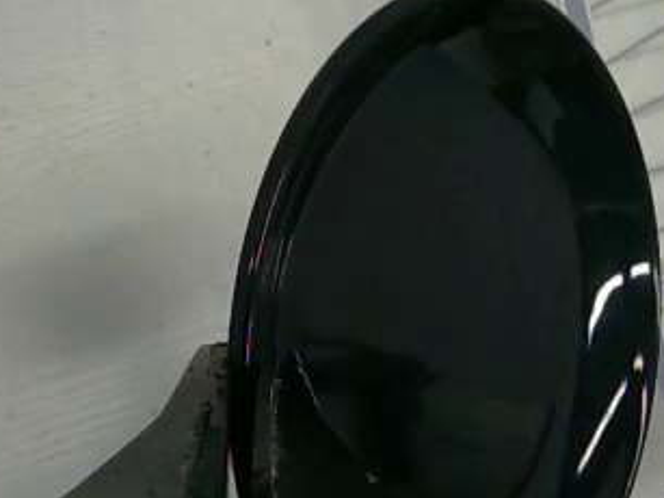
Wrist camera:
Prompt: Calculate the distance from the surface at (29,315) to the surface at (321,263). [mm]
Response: 224 millimeters

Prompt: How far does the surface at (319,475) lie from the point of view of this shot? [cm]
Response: 8.7 centimeters

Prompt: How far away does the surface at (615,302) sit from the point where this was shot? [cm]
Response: 22.7 centimeters

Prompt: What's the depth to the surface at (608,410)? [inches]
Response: 8.9 inches

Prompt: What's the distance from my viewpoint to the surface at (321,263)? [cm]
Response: 16.0 centimeters

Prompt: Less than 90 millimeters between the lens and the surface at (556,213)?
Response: No

